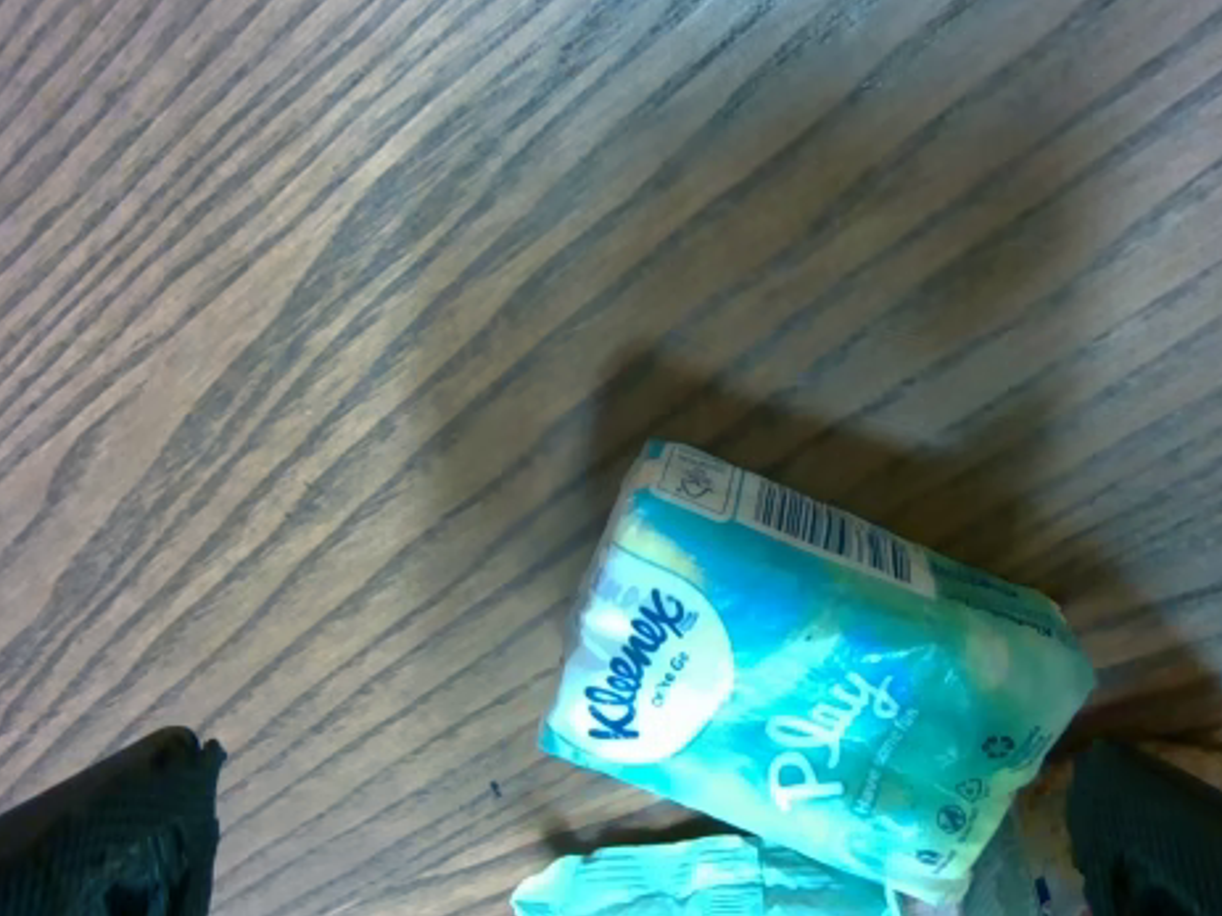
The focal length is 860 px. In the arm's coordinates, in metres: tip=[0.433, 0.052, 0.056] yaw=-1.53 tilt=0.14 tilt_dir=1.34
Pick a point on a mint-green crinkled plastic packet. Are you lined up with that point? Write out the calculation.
Mint-green crinkled plastic packet: at (819, 682)
Where the gripper would land: (694, 612)
Offset right in the picture: about 0.019 m
Offset up in the picture: about -0.010 m
Picture right, in the arm's axes = (cos(yaw), sin(yaw)) = (cos(-1.53), sin(-1.53)) = (0.041, -0.999)
Picture up, in the arm's axes = (-sin(yaw), cos(yaw)) = (0.999, 0.041)
Move = offset right * picture right + offset up * picture up = 0.019 * (0.041, -0.999) + (-0.010) * (0.999, 0.041) = (-0.009, -0.019) m
New position = tip + move = (0.433, 0.052) + (-0.009, -0.019) = (0.424, 0.033) m
Length of the move = sqrt((-0.009)^2 + (-0.019)^2) = 0.021 m
Lined up (within 0.02 m)? 0.021 >= 0.02, so no
